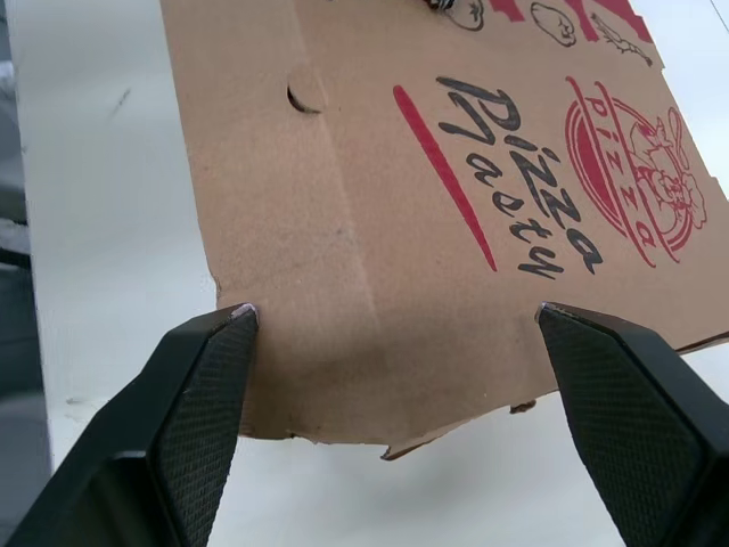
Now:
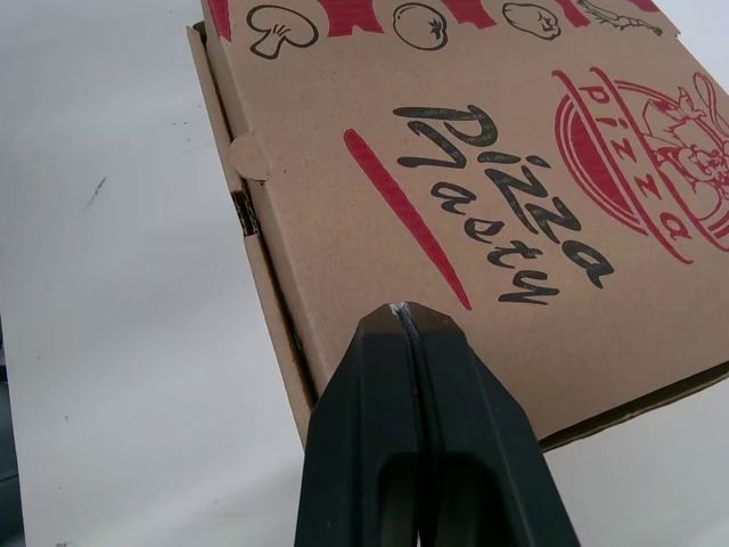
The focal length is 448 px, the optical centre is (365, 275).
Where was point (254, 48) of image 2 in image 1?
out of view
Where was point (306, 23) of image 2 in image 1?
out of view
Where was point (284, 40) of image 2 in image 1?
out of view
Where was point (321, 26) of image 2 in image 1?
out of view
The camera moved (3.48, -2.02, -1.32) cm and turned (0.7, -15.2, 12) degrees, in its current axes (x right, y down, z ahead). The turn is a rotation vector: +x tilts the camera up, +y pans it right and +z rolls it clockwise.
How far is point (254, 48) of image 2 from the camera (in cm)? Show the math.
Match in image 1: out of view, so can't triangulate
Depth by eye ~ 13.0 cm
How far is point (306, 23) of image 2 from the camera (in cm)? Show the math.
Match in image 1: out of view, so can't triangulate
Depth by eye ~ 13.8 cm
